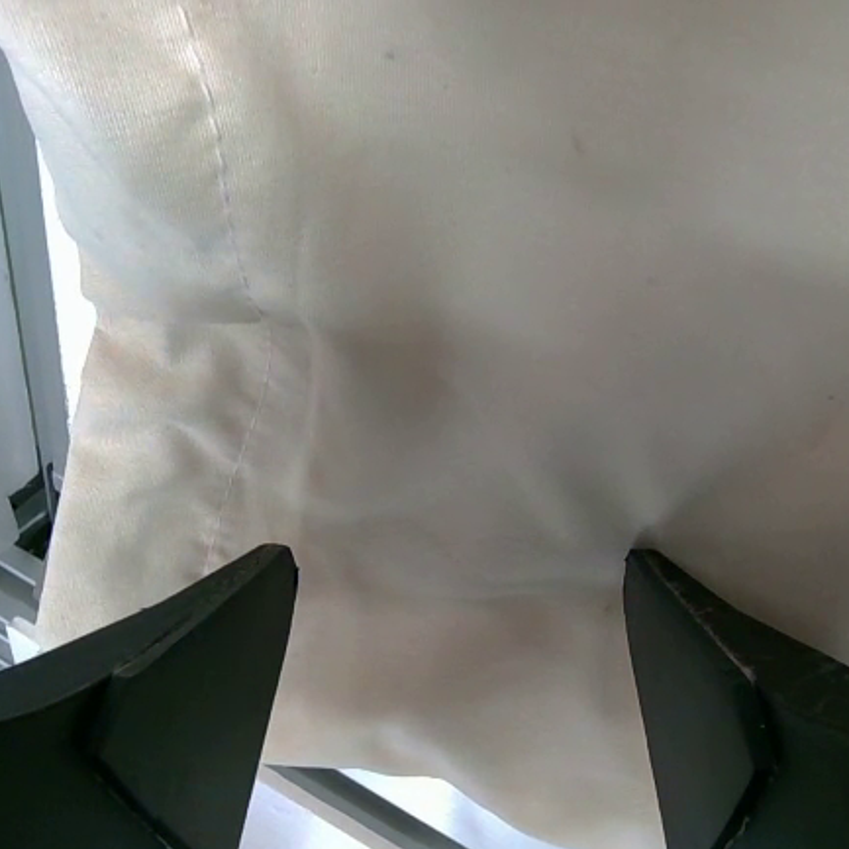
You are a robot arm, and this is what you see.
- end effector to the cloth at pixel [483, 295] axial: 20 millimeters
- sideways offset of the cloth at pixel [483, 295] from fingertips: 5 millimeters right
